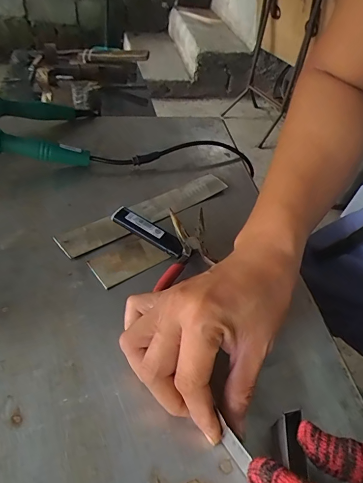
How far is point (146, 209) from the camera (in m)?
0.411
